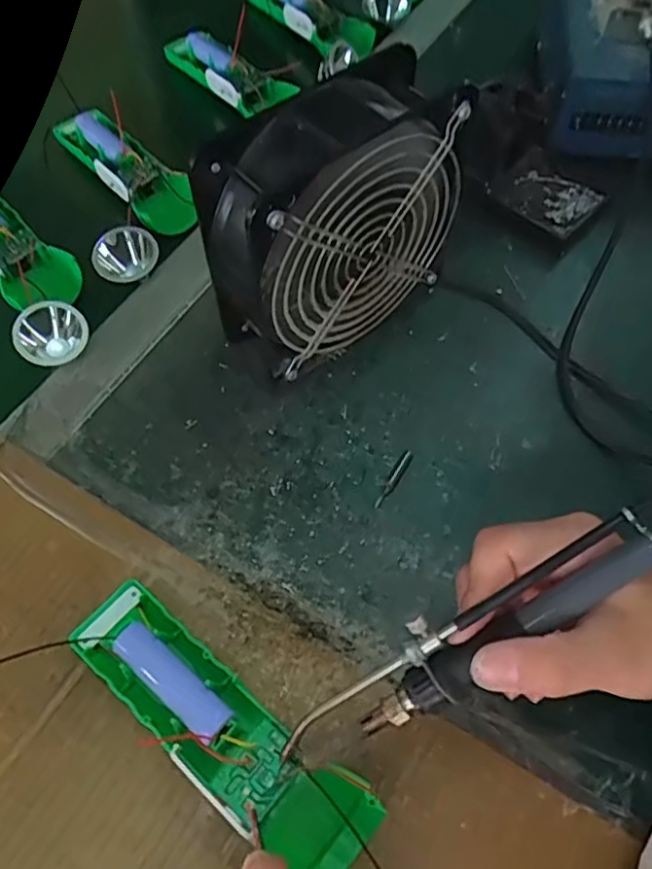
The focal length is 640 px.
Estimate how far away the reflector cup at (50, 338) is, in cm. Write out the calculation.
Endpoints: (11, 334), (89, 334)
Real size ≈ 5.0 cm
Size in the image = 89 - 11 = 78 px
Distance from the camera = focal length × real size / size in the image = 640 × 5.0 / 78 = 41.0 cm
